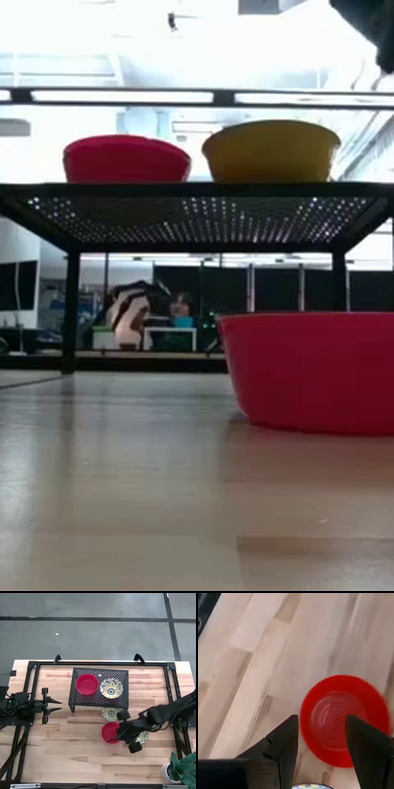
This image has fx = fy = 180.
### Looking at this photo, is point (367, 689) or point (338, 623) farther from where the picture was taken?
Point (338, 623).

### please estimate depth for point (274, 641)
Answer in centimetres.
Approx. 29.6 centimetres.

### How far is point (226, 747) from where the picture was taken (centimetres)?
Approx. 26.2 centimetres.

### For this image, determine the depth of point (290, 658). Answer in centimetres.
Approx. 29.1 centimetres.

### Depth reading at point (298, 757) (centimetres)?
Approx. 25.8 centimetres.

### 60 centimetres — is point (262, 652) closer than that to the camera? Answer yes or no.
Yes.

